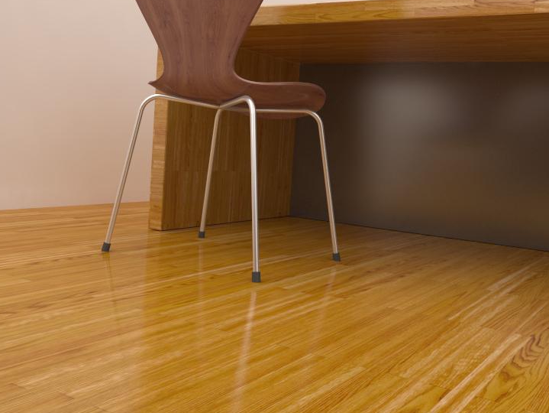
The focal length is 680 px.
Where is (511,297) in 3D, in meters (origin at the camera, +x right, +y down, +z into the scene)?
(0.46, 0.18, 1.36)

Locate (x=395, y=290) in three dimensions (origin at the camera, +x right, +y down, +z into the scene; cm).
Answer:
(24, 16, 134)

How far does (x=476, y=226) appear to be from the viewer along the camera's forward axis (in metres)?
2.17

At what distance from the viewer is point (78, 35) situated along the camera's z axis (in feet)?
7.53

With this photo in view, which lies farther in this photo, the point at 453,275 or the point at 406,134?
the point at 406,134

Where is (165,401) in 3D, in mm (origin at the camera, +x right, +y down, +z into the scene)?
(-113, 202, 698)

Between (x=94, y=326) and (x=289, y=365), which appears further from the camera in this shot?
(x=94, y=326)

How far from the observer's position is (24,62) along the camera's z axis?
212 cm

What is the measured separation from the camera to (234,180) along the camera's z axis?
218 cm

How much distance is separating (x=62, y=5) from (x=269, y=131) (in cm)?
81

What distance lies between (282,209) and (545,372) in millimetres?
1610

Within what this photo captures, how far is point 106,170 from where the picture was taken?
2.48 m

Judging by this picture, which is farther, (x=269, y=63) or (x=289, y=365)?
(x=269, y=63)

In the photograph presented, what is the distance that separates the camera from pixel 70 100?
90.4 inches

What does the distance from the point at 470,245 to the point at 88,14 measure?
1.49 meters

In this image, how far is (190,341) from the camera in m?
0.91

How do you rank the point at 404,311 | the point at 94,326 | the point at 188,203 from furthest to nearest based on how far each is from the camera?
the point at 188,203 → the point at 404,311 → the point at 94,326

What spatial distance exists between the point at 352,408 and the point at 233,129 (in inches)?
59.3

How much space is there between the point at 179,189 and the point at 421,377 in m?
1.22

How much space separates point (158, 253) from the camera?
5.07ft

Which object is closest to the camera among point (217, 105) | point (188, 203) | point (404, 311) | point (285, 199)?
point (404, 311)

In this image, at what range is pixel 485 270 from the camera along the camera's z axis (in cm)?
165

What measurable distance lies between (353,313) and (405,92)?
51.1 inches
